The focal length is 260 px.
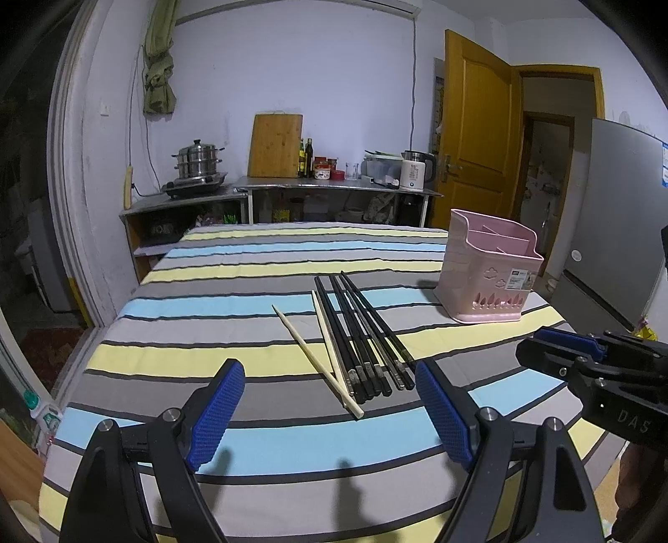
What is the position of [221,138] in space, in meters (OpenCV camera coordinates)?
(-0.718, -1.008, 1.355)

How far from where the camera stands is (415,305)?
36.0 cm

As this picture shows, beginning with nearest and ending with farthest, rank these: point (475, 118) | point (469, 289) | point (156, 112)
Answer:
point (469, 289)
point (156, 112)
point (475, 118)

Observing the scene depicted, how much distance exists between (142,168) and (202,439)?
175.6cm

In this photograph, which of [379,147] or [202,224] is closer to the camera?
[202,224]

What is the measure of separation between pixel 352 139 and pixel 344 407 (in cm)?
176.0

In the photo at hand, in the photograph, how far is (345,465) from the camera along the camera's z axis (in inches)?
6.54

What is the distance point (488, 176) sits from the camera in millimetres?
1497

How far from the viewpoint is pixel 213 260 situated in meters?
0.450

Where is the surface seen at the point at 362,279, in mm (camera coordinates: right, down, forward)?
(51, -20, 420)

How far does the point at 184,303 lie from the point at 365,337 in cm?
25.7

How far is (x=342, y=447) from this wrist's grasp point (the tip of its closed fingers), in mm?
104

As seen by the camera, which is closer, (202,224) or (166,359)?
(166,359)

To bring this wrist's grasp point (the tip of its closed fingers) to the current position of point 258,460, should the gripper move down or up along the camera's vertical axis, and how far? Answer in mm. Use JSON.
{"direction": "down", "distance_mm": 97}

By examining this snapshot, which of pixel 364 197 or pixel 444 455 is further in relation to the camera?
pixel 364 197

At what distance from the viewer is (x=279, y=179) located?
143.8 cm

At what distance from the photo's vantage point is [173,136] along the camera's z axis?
1244 millimetres

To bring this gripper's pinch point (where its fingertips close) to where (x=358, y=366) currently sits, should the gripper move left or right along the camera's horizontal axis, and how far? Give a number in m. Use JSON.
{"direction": "right", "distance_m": 0.028}

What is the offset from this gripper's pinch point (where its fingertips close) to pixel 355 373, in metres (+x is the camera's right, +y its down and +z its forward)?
(0.025, 0.046, 0.116)

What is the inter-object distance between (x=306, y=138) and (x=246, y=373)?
165.9 centimetres

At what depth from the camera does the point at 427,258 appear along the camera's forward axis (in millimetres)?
525

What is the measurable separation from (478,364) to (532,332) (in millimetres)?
153

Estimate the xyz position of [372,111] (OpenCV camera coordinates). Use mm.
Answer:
(292, -1260, 1456)

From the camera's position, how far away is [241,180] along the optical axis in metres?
1.354

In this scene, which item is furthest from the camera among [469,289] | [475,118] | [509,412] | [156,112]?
[475,118]

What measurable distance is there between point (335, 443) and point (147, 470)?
16.4 centimetres

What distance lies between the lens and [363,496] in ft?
0.469
